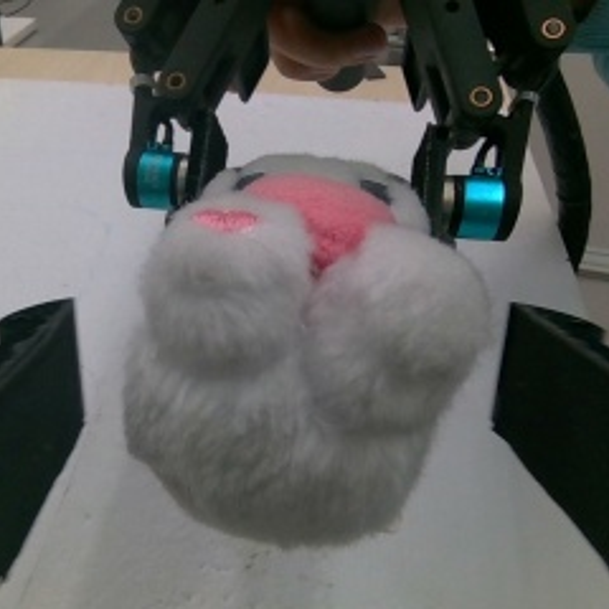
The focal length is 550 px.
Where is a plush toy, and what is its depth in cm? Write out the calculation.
Location: (310, 338)
Edge pixels: (145, 272), (437, 418)
Span in the image = sqrt((437 - 145)^2 + (418 - 272)^2) = 326 px
Physical span ≈ 4.2 cm
Distance = focal length * physical span / span in the image = 550 * 4.2 / 326 = 7.1 cm
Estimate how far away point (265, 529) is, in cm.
7.5
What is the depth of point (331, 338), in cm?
6.7
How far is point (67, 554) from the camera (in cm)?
23.5
